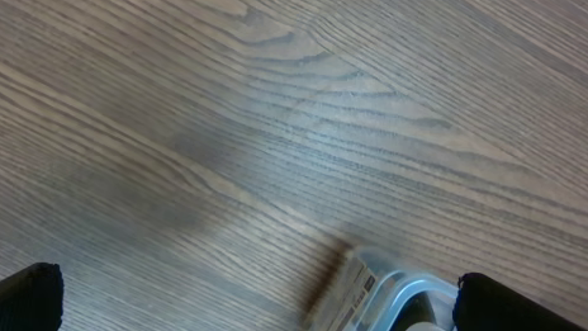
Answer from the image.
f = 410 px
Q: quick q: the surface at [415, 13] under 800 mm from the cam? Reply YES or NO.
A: YES
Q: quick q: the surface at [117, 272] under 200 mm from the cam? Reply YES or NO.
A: NO
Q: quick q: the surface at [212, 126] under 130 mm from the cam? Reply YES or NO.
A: NO
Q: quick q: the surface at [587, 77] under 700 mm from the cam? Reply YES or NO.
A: YES
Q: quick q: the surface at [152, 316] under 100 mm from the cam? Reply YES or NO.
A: NO
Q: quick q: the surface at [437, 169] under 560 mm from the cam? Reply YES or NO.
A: YES
